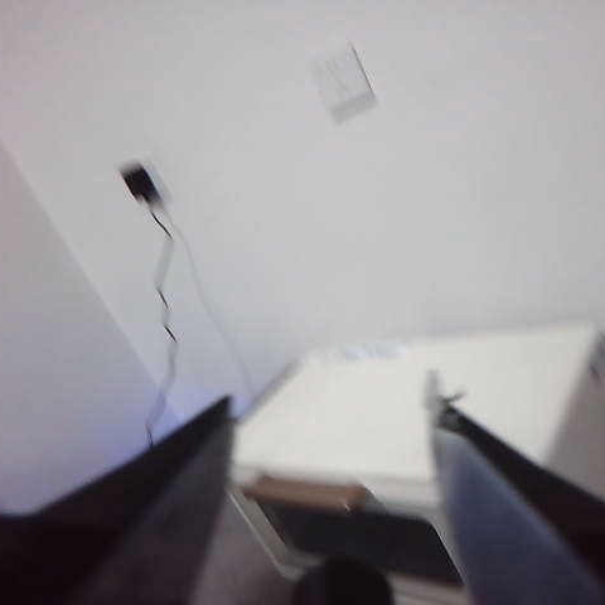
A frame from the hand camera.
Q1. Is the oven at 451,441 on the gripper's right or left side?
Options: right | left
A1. right

